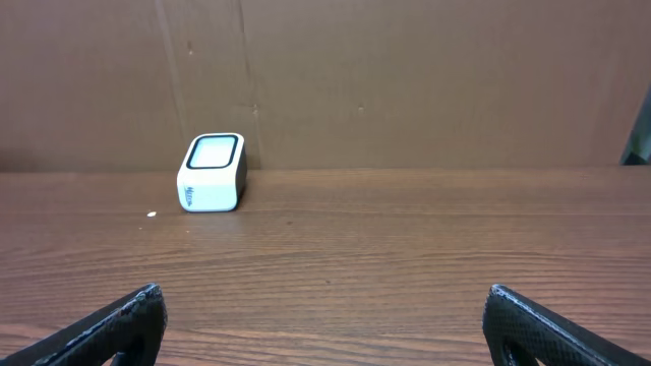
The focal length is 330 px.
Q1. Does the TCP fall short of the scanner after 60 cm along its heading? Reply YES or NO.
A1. NO

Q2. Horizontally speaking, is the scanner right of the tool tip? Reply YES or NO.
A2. NO

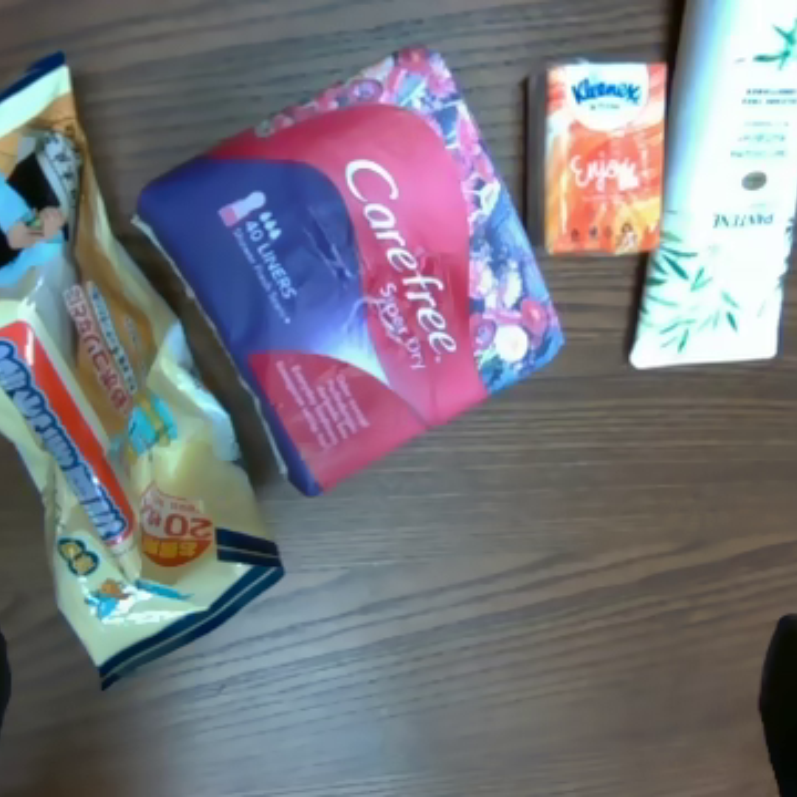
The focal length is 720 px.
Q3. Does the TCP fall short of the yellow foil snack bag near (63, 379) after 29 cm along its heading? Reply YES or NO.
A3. NO

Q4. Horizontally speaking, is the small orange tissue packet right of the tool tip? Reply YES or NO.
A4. YES

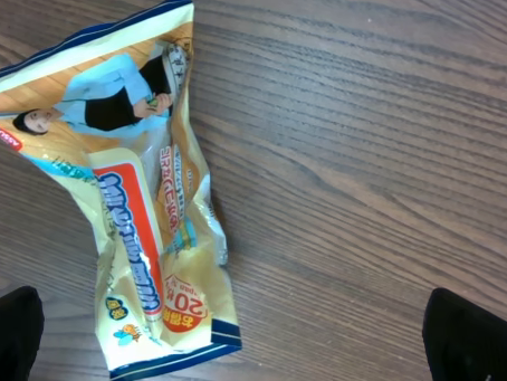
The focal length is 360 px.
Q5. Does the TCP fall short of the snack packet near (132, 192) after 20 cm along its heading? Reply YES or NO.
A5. NO

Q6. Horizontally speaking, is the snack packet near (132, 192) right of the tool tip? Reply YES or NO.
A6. NO

